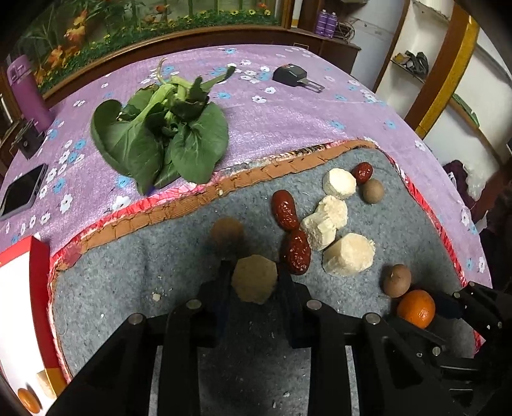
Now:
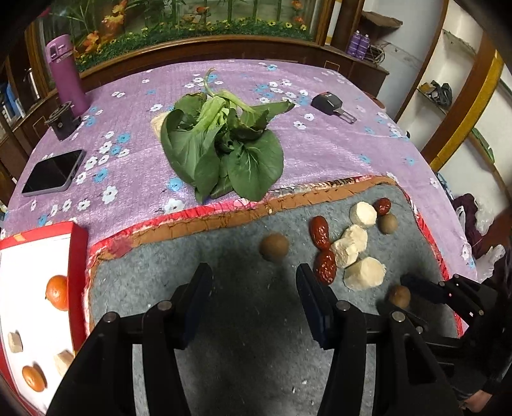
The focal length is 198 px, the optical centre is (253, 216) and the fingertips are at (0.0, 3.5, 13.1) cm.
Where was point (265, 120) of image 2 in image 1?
[200, 90]
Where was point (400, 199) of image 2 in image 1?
[383, 164]
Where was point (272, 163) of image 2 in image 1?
[216, 137]
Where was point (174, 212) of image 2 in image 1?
[118, 210]
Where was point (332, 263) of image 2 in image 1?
[303, 246]
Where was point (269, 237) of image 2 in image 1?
[219, 224]
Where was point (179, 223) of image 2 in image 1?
[122, 221]
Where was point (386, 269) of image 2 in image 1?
[376, 246]
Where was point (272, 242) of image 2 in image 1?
[222, 229]
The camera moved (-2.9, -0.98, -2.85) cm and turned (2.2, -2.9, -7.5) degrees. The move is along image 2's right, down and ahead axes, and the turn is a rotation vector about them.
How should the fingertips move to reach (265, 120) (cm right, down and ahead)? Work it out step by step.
Same point in image 1: (200, 90)
Lens distortion: too large to triangulate
Estimated depth: about 14.9 cm
Right of the camera: about 1.0 cm
Down from the camera: about -7.9 cm
Offset = (right, down, depth) - fingertips = (1.0, -7.9, 14.9) - (0.0, 3.5, 13.1) = (1.0, -11.4, 1.8) cm
Between the fingers? no
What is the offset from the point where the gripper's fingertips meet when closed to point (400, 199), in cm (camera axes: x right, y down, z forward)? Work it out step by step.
Same point in image 1: (383, 164)
Lens distortion: too large to triangulate
Estimated depth: about 19.6 cm
Right of the camera: about 18.2 cm
Down from the camera: about -2.1 cm
Offset = (right, down, depth) - fingertips = (18.2, -2.1, 19.6) - (0.0, 3.5, 13.1) = (18.2, -5.6, 6.5) cm
Between the fingers? no
